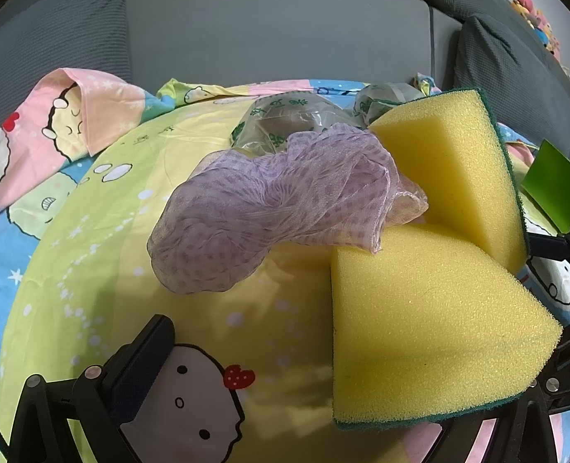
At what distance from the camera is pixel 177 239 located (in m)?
0.088

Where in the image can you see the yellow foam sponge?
[430,330]

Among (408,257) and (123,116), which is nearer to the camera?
(408,257)

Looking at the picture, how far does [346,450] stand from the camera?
6.7cm

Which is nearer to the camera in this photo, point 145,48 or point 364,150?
point 364,150

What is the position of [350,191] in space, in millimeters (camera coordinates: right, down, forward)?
(21, -13, 82)

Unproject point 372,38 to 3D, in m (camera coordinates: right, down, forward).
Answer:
(0.199, -0.442, 0.434)

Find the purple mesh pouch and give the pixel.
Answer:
[277,210]

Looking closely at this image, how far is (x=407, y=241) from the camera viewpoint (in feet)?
0.284

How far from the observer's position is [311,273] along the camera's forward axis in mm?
129

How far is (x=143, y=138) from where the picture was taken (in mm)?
275

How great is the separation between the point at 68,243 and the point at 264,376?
0.171 metres

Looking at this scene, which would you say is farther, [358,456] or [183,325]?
[183,325]

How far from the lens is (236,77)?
1.460ft

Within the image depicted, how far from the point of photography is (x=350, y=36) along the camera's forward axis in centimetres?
42.8

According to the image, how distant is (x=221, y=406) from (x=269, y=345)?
0.034 m

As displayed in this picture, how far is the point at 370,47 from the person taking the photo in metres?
0.446

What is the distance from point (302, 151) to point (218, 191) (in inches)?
1.30

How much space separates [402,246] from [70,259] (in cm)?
19.5
